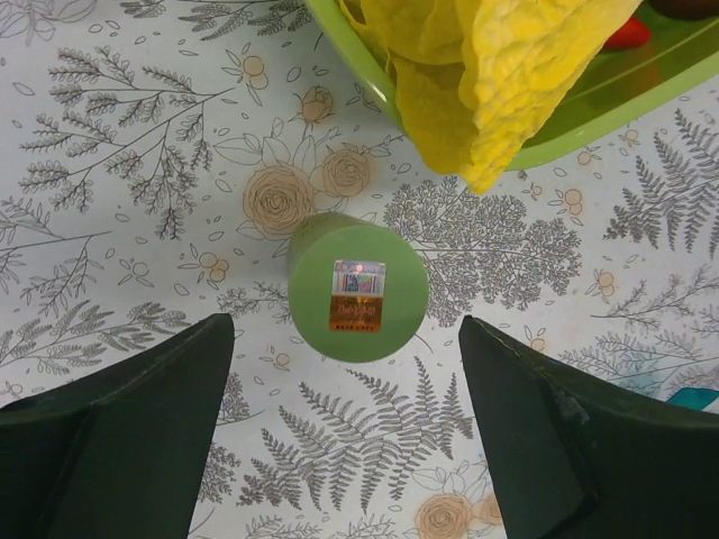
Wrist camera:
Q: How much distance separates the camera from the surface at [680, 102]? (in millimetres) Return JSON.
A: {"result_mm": 268}
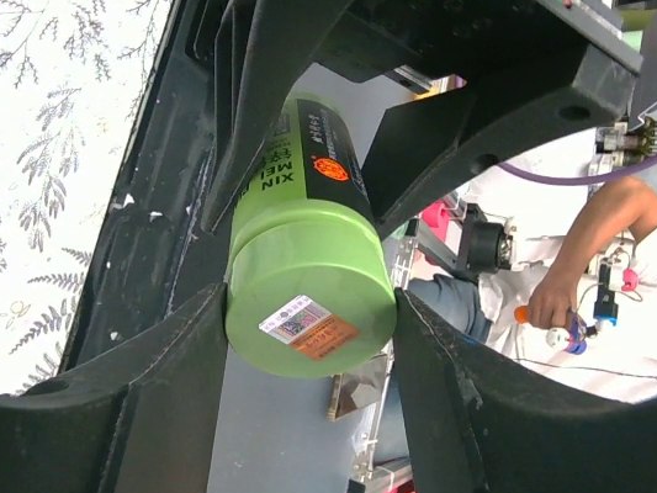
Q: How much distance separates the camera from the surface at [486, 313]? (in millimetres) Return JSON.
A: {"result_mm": 1060}
